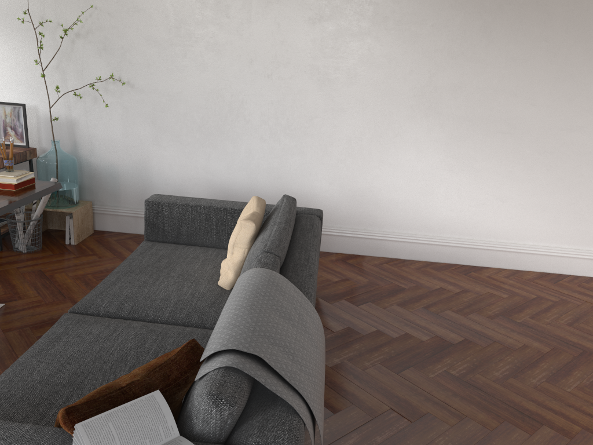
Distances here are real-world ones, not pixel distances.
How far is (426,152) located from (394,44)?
0.92 m

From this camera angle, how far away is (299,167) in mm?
4501

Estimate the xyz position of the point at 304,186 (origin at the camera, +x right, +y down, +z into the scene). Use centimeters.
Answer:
(7, -42, 455)

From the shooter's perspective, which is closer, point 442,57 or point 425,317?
point 425,317

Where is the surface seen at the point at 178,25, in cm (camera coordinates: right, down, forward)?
(-97, -171, 421)

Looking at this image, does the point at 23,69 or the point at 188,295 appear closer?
the point at 188,295

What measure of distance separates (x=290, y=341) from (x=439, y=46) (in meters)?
3.23

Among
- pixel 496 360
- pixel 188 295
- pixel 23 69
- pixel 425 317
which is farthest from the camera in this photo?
pixel 23 69

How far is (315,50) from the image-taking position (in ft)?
13.8

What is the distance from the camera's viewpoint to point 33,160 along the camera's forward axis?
183 inches

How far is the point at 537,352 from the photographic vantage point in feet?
10.6

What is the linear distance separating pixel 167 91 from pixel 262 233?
7.24 ft

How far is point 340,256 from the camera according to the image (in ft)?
15.1

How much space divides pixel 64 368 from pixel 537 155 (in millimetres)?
3922

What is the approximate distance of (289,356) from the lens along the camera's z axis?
65.9 inches

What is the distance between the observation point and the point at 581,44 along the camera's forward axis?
4041 millimetres

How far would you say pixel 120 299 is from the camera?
8.76 feet

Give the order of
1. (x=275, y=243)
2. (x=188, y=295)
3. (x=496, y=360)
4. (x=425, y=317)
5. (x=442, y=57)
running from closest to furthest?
(x=275, y=243) < (x=188, y=295) < (x=496, y=360) < (x=425, y=317) < (x=442, y=57)

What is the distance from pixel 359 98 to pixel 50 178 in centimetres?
264

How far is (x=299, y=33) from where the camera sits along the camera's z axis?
4.16m

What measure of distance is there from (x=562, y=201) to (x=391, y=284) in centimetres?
172

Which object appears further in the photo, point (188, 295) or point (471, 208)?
point (471, 208)

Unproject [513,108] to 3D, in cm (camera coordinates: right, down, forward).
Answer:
(179, -103, 423)
